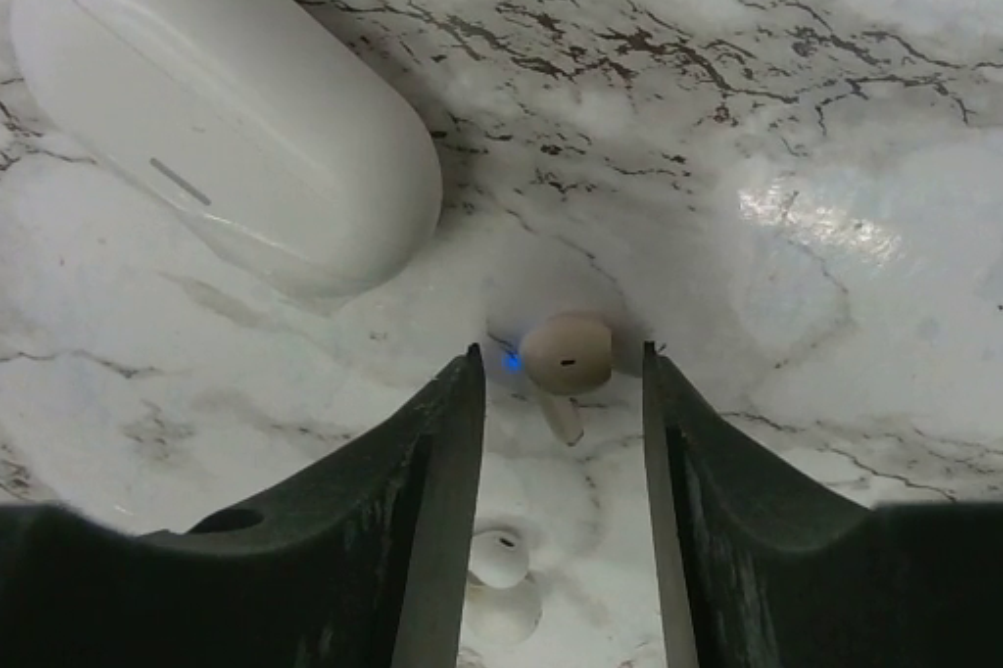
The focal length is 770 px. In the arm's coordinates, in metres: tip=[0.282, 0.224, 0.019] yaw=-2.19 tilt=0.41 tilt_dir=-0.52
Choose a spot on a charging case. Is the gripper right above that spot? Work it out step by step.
Charging case: pixel (163, 49)
Going straight down, the gripper lands at: (561, 370)
Error right in the image ≈ -0.051 m
Error up in the image ≈ 0.066 m
Image right, in the arm's axes = (cos(yaw), sin(yaw)) = (cos(-2.19), sin(-2.19)) = (-0.580, -0.814)
Image up, in the arm's axes = (-sin(yaw), cos(yaw)) = (0.814, -0.580)
Move = error right × image right + error up × image up = -0.051 × (-0.580, -0.814) + 0.066 × (0.814, -0.580) = (0.083, 0.003) m
New position = tip + move = (0.282, 0.224) + (0.083, 0.003) = (0.365, 0.227) m
Length of the move = √(0.083² + 0.003²) = 0.083 m
Lined up (within 0.02 m)? 0.083 ≥ 0.02, so no
